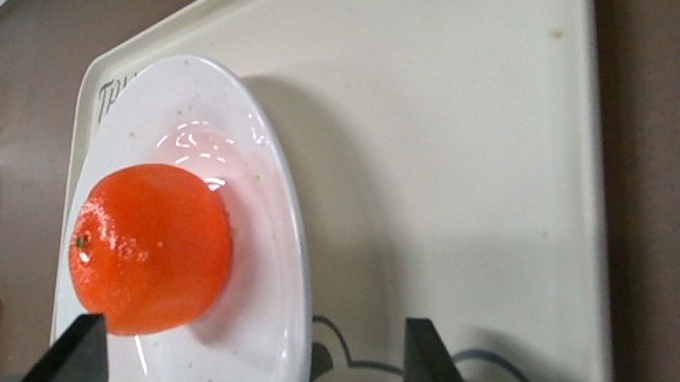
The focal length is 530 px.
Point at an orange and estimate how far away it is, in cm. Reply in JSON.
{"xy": [151, 250], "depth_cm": 21.0}
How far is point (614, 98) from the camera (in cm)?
14.0
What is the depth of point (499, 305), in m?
0.151
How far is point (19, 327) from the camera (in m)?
0.496
